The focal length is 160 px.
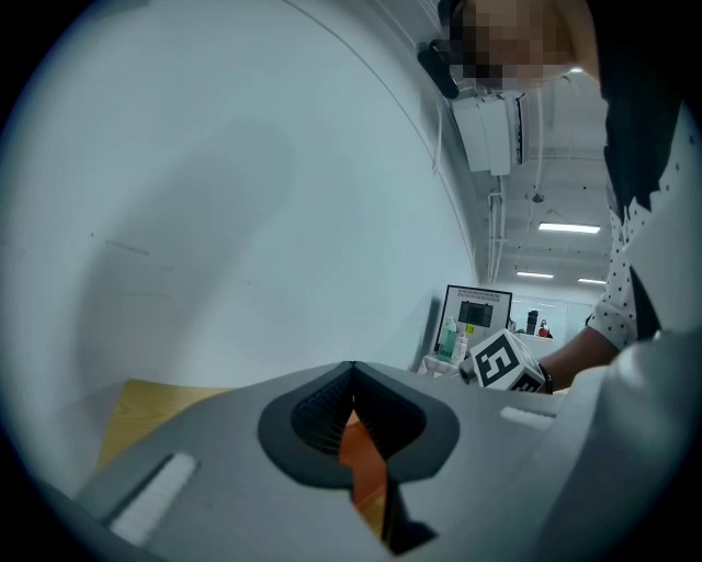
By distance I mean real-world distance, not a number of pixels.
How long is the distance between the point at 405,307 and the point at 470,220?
2.921 meters

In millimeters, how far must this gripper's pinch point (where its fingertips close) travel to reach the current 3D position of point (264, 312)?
317

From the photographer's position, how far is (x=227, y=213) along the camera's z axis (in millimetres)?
275

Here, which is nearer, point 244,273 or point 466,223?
point 244,273

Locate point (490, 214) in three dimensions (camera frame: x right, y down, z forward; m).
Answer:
(2.291, -1.078, 2.129)

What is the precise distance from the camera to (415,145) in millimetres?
826

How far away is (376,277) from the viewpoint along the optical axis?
639 millimetres

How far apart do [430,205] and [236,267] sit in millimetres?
1164

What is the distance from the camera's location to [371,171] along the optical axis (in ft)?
1.857

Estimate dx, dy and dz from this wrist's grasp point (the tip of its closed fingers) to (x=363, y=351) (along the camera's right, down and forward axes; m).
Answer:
(0.042, 0.230, 0.513)

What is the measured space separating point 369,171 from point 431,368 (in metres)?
1.070

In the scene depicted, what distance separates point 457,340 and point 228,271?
1.106 metres

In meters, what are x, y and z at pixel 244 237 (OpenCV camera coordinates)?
(-0.224, -0.090, 0.307)

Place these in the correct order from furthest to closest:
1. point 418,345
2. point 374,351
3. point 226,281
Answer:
point 418,345
point 374,351
point 226,281

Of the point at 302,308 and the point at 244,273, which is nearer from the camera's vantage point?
the point at 244,273

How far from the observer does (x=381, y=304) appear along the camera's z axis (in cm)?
67.7

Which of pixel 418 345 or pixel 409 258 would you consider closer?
pixel 409 258

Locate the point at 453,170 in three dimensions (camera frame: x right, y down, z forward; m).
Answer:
(1.318, -1.411, 1.696)

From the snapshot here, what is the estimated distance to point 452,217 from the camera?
4.882ft

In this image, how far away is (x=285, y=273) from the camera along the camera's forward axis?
1.253ft

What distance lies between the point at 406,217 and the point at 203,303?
33.16 inches

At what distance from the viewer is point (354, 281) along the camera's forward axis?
55.3 centimetres

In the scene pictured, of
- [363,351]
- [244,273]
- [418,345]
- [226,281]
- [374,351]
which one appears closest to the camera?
[226,281]

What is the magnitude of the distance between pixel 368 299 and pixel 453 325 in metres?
0.651

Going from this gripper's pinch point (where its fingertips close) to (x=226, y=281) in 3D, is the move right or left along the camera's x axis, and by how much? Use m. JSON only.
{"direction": "left", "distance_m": 0.259}

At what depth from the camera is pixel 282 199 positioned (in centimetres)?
35.6

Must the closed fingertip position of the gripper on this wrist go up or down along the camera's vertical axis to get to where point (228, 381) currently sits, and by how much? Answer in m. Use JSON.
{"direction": "down", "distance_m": 0.177}
